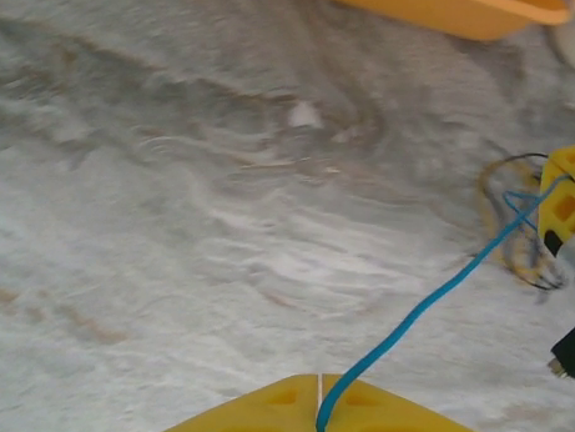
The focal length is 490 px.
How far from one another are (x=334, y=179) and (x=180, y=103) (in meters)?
0.103

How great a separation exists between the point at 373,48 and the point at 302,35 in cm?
5.3

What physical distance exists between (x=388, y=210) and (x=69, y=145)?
0.192 m

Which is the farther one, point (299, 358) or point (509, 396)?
point (509, 396)

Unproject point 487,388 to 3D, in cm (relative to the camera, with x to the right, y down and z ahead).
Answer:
(14.2, 12.3, 34.0)

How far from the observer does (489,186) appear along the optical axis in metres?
0.357

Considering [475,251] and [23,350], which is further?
[475,251]

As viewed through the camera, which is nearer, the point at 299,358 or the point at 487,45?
the point at 299,358

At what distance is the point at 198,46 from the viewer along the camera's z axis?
0.279 metres

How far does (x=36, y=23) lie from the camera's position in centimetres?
24.8

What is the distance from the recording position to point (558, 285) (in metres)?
0.377

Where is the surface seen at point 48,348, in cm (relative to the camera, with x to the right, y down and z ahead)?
(-11.4, 6.3, 23.7)

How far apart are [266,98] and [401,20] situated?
12.2 cm

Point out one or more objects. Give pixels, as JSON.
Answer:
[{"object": "blue-green cable", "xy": [422, 305]}]

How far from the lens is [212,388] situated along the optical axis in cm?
26.5

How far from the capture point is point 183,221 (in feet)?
0.877

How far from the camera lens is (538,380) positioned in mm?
360

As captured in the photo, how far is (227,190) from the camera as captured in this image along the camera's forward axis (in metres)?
0.279
